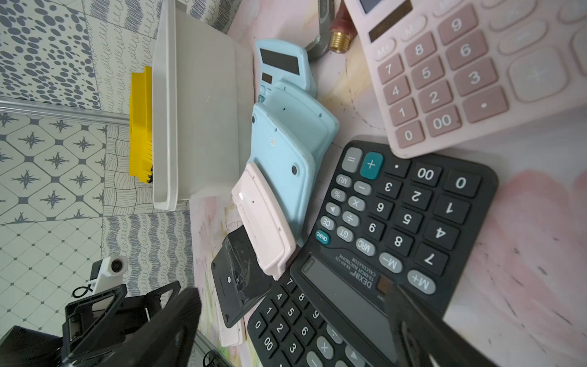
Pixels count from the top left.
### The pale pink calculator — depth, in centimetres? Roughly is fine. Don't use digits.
Thirteen centimetres.

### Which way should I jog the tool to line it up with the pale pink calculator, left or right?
Right.

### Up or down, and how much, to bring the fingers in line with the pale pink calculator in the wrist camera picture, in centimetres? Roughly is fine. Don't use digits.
Nine centimetres up.

